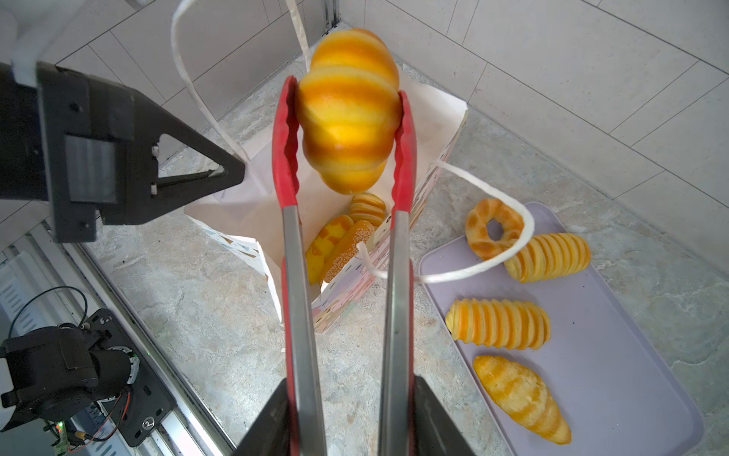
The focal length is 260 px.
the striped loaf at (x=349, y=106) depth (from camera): 0.114 m
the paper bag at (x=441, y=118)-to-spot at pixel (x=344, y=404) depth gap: 0.182 m
